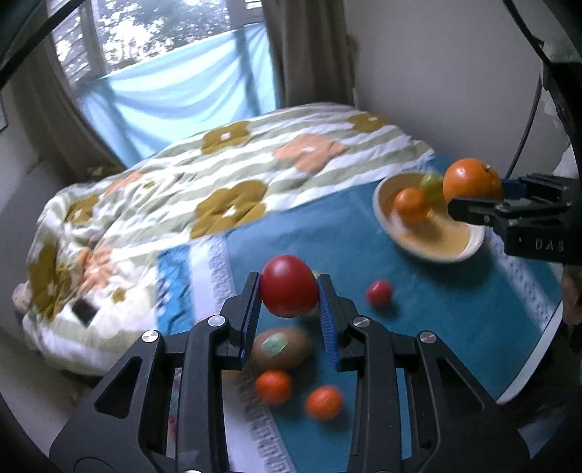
Operator: What's the distance from my viewpoint to point x=344, y=36?
Robot: 1020 mm.
Operator: What's the distance from my viewpoint to point x=216, y=80?
Robot: 1188 mm.
Operator: What's the distance from my viewpoint to point x=111, y=295?
Robot: 507 mm.
